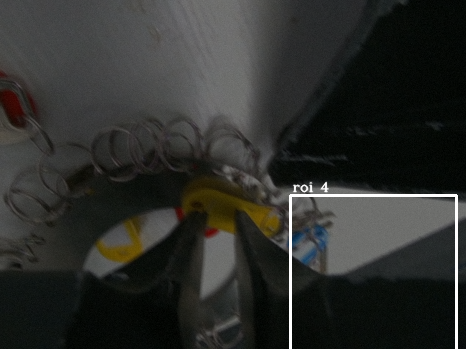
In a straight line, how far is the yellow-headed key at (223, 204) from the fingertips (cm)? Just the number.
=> 0.9
